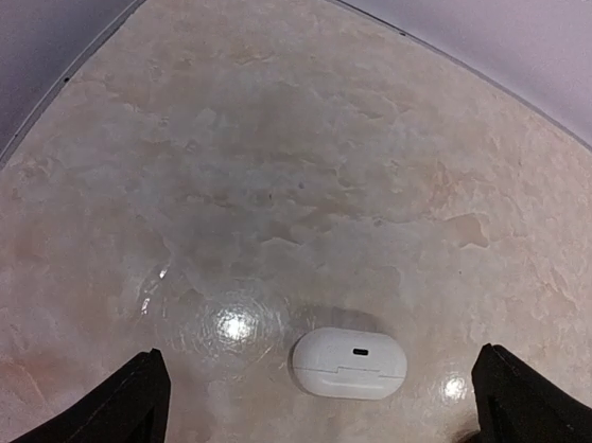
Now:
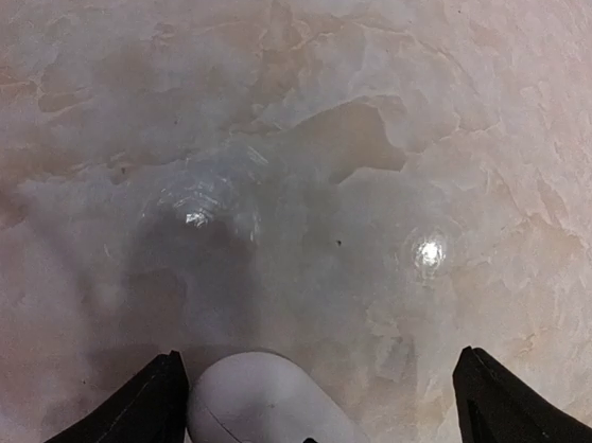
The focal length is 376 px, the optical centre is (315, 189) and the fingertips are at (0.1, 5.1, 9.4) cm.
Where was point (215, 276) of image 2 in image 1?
[412, 274]
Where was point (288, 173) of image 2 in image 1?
[442, 238]
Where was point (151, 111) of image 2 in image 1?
[390, 199]
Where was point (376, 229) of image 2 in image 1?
[474, 271]
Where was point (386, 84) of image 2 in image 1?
[482, 208]
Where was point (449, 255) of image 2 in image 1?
[504, 291]
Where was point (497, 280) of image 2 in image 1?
[526, 310]
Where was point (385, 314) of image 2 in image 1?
[475, 309]
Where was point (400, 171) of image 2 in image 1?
[486, 248]
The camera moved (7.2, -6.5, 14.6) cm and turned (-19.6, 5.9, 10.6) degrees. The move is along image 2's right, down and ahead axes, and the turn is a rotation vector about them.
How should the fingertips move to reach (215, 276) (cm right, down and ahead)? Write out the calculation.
In image 1: (412, 274)
Lens distortion: too large to triangulate
Depth ≈ 10.9 cm
Right of the camera = (x - centre x) × depth / focal length = (215 - 315) × 10.9 / 376 = -2.9 cm
Down from the camera = (y - centre y) × depth / focal length = (276 - 189) × 10.9 / 376 = 2.5 cm
From the fingertips = (right, down, depth) - fingertips = (-2.9, 2.5, 10.9) - (0.1, 5.1, 9.4) = (-3.0, -2.6, 1.5) cm
Between the fingers? no
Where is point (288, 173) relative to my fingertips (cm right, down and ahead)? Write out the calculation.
In image 1: (442, 238)
Lens distortion: too large to triangulate
Depth ≈ 12.2 cm
Right of the camera = (x - centre x) × depth / focal length = (288 - 315) × 12.2 / 376 = -0.9 cm
Down from the camera = (y - centre y) × depth / focal length = (173 - 189) × 12.2 / 376 = -0.5 cm
From the fingertips = (right, down, depth) - fingertips = (-0.9, -0.5, 12.2) - (0.1, 5.1, 9.4) = (-1.0, -5.6, 2.8) cm
Between the fingers? no
